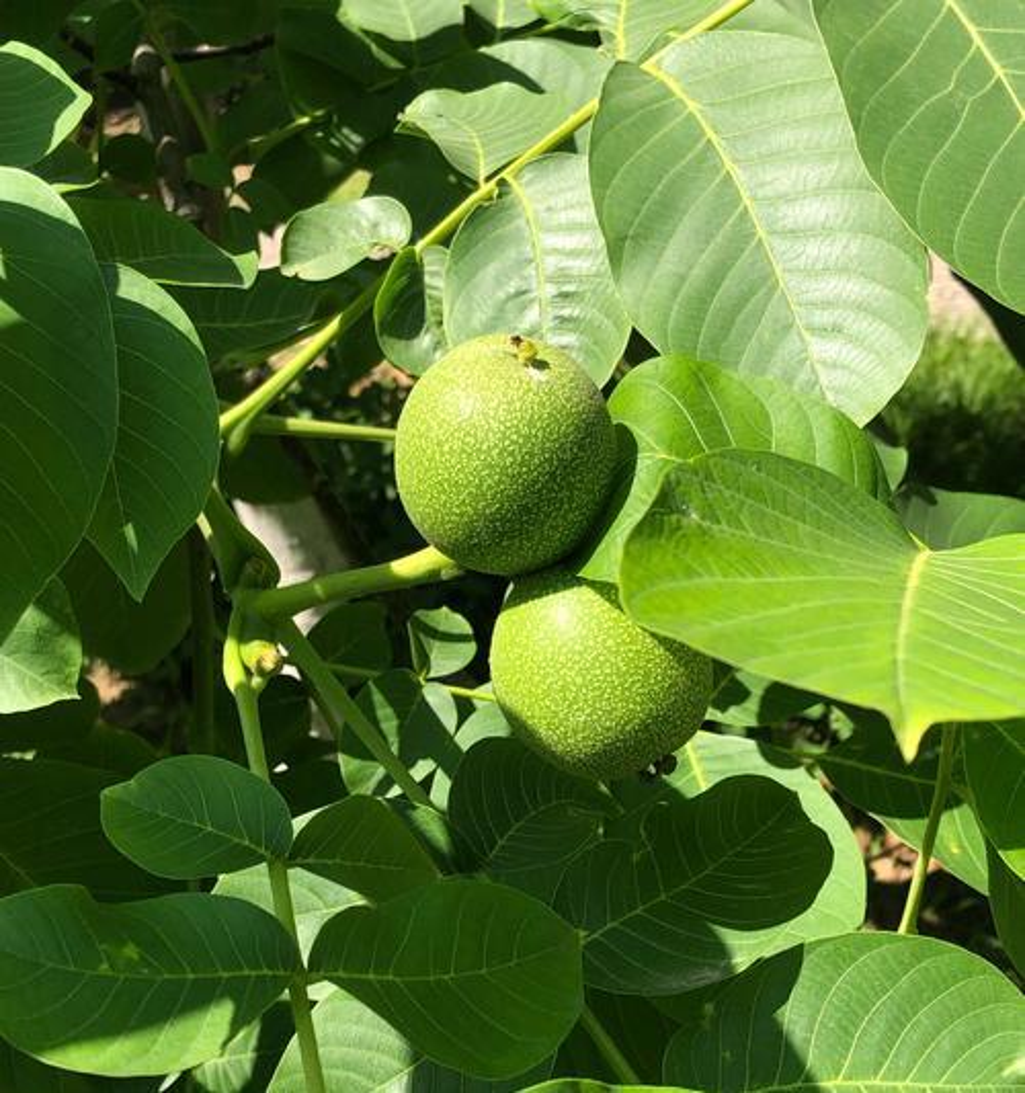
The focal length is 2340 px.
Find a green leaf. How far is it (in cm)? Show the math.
Position in the image: (751, 224)
Opposite edges: (628, 64), (882, 405)
Size in pixels = √((882 − 628)² + (405 − 64)²) = 425 px
Real size ≈ 8.6 cm
Depth = focal length × real size / size in pixels = 2340 × 8.6 / 425 = 47.4 cm
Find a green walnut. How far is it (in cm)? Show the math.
Position in the image: (505, 454)
Opposite edges: (497, 573), (513, 337)
Size in pixels = √((513 − 497)² + (573 − 337)²) = 237 px
Real size ≈ 4.6 cm
Depth = focal length × real size / size in pixels = 2340 × 4.6 / 237 = 45.4 cm
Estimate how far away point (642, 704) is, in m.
0.448
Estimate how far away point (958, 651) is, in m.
0.355
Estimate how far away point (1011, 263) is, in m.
0.445
